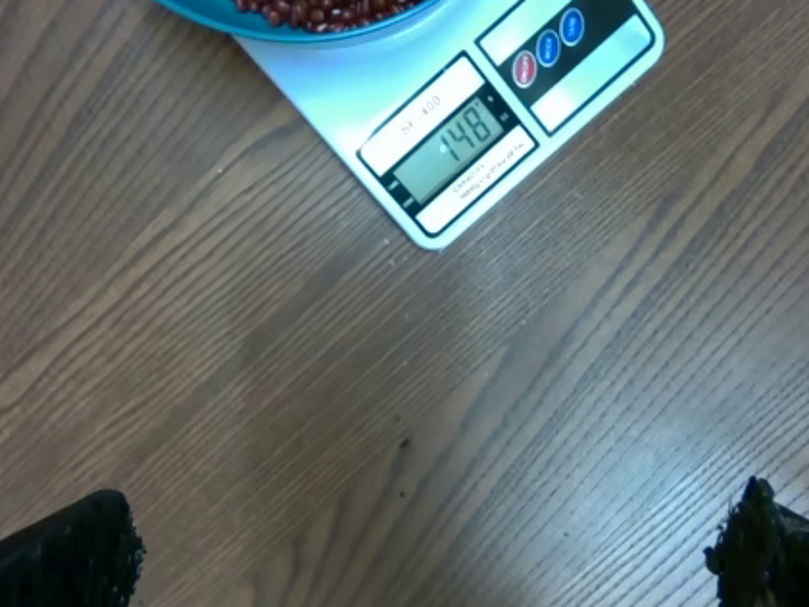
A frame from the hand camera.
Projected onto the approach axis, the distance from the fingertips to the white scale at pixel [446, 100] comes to 22.7 cm.
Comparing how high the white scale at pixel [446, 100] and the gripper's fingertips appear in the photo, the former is higher.
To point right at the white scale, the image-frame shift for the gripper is up.
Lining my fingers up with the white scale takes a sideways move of 0.2 cm right.
